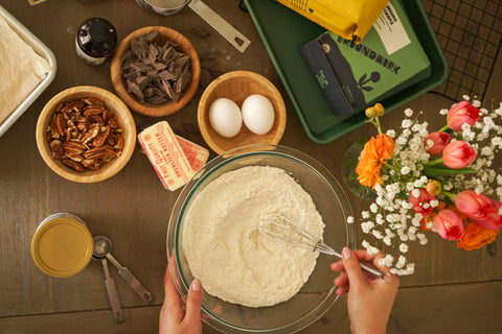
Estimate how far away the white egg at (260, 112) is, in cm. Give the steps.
Edges: (258, 94), (258, 135)
True size across the line of sight ≈ 8.1 cm
Apparent size = 135 - 94 = 41 px
Focal length ≈ 440 px
Depth = focal length * true size / apparent size = 440 * 8.1 / 41 = 86.9 cm
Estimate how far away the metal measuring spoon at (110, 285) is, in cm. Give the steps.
Edges: (100, 235), (116, 322)
True size across the line of sight ≈ 18.3 cm
Apparent size = sqrt((116 - 100)^2 + (322 - 235)^2) = 88 px
Depth = focal length * true size / apparent size = 440 * 18.3 / 88 = 91.5 cm
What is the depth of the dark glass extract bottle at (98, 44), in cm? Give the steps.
Edges: (96, 17), (96, 65)
True size across the line of sight ≈ 8.8 cm
Apparent size = 65 - 17 = 48 px
Depth = focal length * true size / apparent size = 440 * 8.8 / 48 = 80.7 cm
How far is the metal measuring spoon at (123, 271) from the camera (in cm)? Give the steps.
Edges: (96, 235), (148, 302)
True size across the line of sight ≈ 17.5 cm
Apparent size = sqrt((148 - 96)^2 + (302 - 235)^2) = 85 px
Depth = focal length * true size / apparent size = 440 * 17.5 / 85 = 90.6 cm
